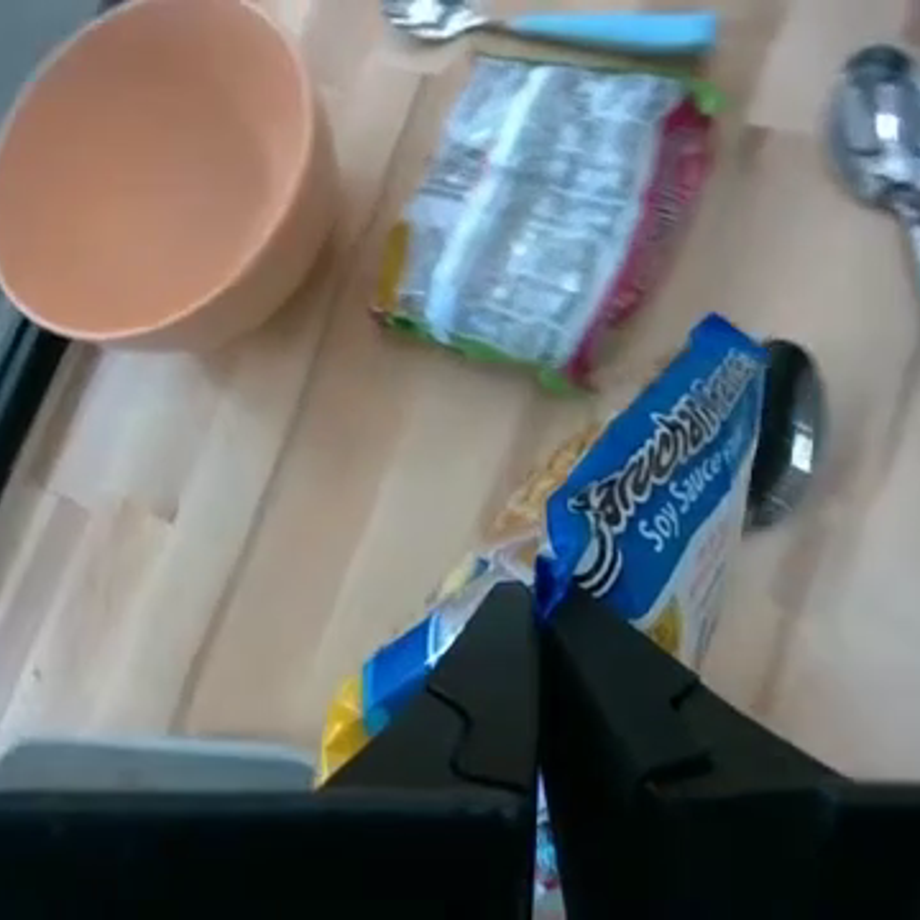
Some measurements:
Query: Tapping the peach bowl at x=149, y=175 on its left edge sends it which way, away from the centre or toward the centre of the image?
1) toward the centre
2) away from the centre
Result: 1)
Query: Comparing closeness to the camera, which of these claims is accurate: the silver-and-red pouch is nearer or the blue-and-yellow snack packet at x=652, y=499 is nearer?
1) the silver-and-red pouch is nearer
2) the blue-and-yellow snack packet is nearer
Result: 2)
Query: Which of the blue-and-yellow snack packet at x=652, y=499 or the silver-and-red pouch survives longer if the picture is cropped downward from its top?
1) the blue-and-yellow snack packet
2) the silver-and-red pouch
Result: 1)
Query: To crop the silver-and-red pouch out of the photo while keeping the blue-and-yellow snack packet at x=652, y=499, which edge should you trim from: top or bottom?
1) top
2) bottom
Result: 1)
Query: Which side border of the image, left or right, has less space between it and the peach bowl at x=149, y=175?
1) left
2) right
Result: 1)
